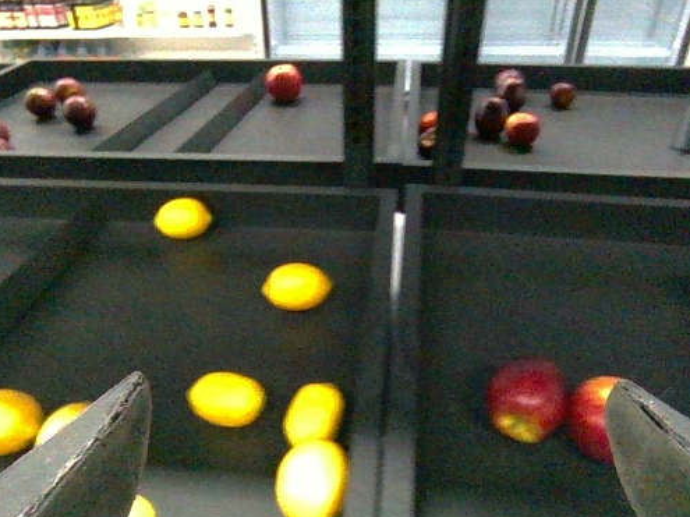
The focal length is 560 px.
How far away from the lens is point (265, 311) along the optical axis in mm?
784

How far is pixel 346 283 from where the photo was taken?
0.836m

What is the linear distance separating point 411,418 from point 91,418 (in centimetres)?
46.6

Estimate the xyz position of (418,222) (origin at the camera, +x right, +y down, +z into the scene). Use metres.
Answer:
(0.110, -0.054, 0.835)

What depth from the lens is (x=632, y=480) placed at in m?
0.093

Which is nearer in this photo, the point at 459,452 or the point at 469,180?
the point at 459,452

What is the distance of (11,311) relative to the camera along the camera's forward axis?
2.535 feet

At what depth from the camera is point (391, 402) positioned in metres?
0.534

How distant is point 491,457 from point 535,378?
0.305 ft

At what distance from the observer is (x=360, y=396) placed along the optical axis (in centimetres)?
54.1

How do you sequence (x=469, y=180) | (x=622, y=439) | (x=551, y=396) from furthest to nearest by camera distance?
(x=469, y=180)
(x=551, y=396)
(x=622, y=439)

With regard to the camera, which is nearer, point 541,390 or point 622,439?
point 622,439

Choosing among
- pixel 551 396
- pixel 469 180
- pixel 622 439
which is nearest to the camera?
pixel 622 439

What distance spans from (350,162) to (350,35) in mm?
192

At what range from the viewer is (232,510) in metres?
0.519

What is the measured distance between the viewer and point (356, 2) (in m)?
0.782

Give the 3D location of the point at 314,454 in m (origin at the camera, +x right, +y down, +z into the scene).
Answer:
(-0.028, 0.180, 0.501)

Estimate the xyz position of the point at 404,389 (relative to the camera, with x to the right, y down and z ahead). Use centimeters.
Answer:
(5.9, 13.0, 54.8)

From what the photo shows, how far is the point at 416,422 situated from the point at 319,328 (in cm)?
26.4

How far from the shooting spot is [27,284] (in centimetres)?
80.4

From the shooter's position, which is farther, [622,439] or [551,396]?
[551,396]

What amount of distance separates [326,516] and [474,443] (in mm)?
187

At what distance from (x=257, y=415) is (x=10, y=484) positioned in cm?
56.9
